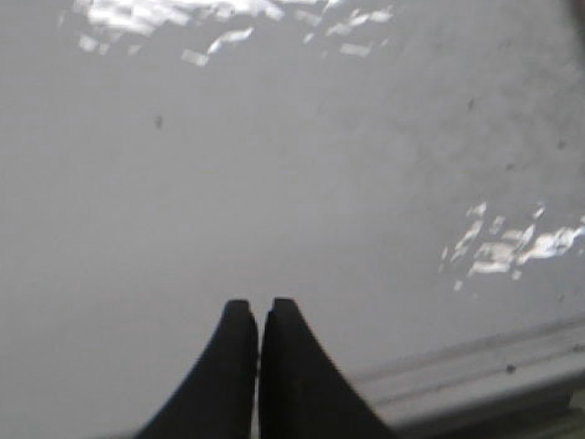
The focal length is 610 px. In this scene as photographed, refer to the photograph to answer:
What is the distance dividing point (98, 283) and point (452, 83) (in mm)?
146

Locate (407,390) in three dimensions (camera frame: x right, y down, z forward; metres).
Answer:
(0.037, 0.055, 0.207)

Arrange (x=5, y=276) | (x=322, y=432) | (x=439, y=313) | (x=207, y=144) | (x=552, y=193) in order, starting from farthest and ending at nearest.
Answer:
(x=552, y=193), (x=439, y=313), (x=207, y=144), (x=5, y=276), (x=322, y=432)

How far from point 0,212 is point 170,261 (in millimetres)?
51

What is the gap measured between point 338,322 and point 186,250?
55 mm

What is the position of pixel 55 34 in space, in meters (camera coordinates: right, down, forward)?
(-0.074, -0.058, 0.184)

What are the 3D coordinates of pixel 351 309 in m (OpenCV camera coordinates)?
(0.019, 0.030, 0.206)

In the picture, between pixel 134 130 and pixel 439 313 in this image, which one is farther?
pixel 439 313

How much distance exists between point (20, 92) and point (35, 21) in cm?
2.3

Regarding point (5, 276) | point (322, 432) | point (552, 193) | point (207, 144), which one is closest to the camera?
point (322, 432)

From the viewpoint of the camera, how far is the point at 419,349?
0.212 meters

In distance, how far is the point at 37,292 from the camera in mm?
174

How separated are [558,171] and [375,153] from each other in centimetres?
7.7

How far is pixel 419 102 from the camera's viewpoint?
22.5cm

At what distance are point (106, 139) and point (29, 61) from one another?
3.3cm

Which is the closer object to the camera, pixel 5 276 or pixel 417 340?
pixel 5 276

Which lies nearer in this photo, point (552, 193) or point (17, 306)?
point (17, 306)

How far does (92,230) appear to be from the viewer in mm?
181

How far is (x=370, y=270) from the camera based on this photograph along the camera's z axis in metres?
0.210

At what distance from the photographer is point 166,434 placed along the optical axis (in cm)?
7.2

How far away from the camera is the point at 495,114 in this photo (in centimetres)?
23.6

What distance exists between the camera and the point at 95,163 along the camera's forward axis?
18.3cm

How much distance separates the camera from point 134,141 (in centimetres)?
18.8
